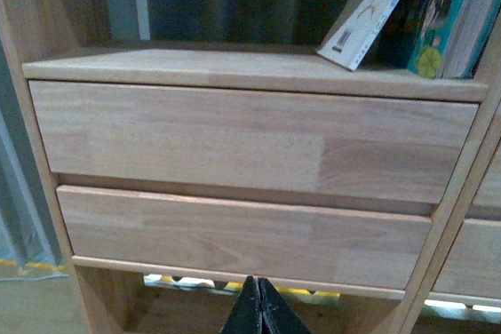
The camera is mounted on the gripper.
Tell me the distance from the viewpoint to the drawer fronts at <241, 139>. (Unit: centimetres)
45.0 centimetres
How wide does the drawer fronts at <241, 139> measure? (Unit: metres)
0.126 metres
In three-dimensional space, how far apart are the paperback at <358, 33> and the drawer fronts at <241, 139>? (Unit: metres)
0.200 metres
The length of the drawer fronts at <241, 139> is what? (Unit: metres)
0.539 metres
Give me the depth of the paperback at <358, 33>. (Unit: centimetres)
44.4 centimetres
